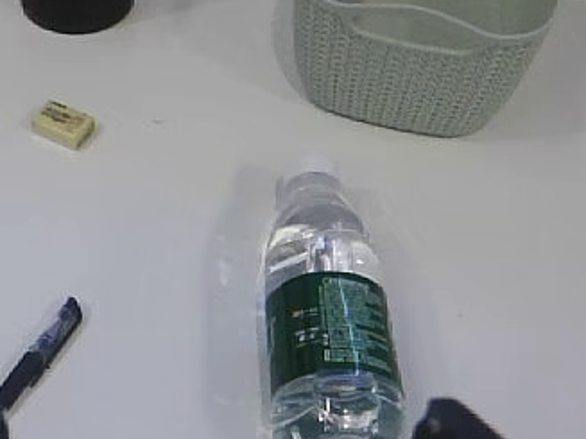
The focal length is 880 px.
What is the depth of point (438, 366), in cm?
45.2
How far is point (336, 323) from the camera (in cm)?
39.5
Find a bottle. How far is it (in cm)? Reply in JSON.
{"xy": [334, 423], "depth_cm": 37.4}
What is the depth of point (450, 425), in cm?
10.7
